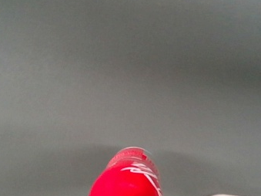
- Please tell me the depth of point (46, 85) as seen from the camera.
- about 37.0 cm
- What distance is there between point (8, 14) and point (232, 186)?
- about 34.7 cm
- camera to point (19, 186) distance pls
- about 37.1 cm
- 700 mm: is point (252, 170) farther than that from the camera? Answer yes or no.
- no
